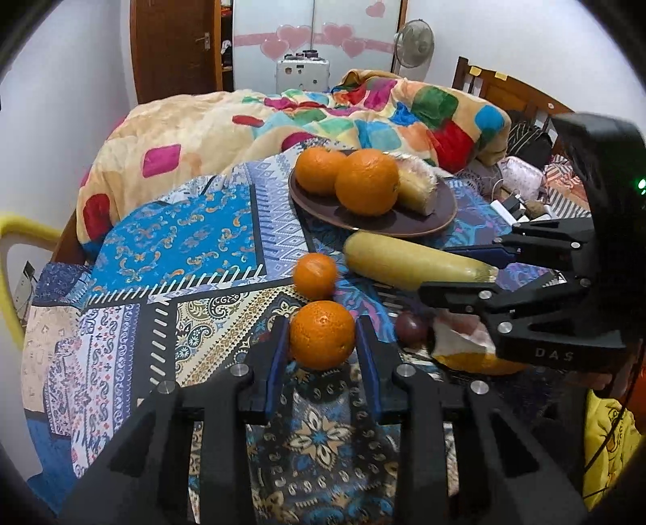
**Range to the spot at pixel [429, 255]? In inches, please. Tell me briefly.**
6.2 inches.

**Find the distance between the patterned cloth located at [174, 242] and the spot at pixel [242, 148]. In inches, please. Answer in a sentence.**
It's about 12.2 inches.

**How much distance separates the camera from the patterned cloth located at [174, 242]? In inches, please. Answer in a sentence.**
It's roughly 8.7 inches from the lens.

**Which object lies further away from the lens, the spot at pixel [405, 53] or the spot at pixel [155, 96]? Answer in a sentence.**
The farther one is the spot at pixel [155, 96].

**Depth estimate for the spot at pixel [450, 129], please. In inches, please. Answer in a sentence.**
I'd say 21.9 inches.

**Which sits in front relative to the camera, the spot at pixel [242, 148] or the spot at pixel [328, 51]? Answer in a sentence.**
The spot at pixel [242, 148] is closest.

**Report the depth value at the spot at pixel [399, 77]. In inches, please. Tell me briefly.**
About 33.5 inches from the camera.

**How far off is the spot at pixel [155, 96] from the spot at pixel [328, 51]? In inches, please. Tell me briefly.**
Close to 67.0 inches.

